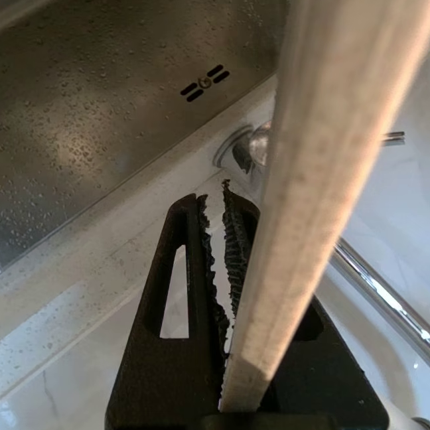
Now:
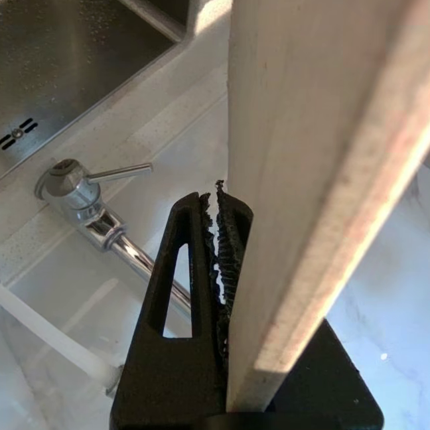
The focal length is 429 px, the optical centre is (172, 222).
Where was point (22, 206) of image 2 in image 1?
[197, 173]
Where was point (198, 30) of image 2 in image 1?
out of view
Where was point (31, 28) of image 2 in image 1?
out of view
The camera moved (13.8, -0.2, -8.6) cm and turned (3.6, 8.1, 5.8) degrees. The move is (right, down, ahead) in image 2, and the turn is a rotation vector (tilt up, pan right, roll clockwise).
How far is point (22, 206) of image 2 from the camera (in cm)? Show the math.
In image 1: (197, 173)
Lens distortion: small
With the camera's turn undone = (197, 173) rotated by (-3.6, -8.1, -5.8) degrees = (133, 201)
Parallax in x = 133 - 22 = 111 px
Pixels from centre = 133 - 172 = -39 px
Depth = (focal length * move right - pixels from centre * move ahead) / parallax = (429 * 13.8 - (-39) * (-8.6)) / 111 = (5920.2 - 335.4) / 111 = 5584.8 / 111 = 50.3 cm
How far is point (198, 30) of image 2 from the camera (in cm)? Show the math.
In image 1: out of view, so can't triangulate
Depth by eye ~ 55.8 cm
